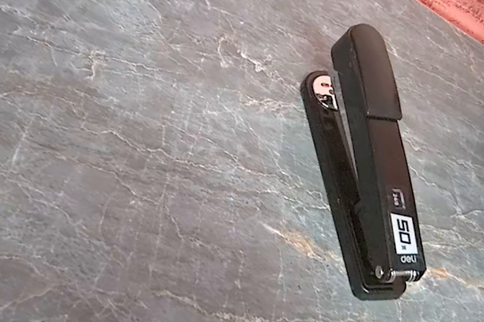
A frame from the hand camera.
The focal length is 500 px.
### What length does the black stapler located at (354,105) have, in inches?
5.7 inches.

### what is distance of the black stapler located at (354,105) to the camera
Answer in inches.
11.4 inches.

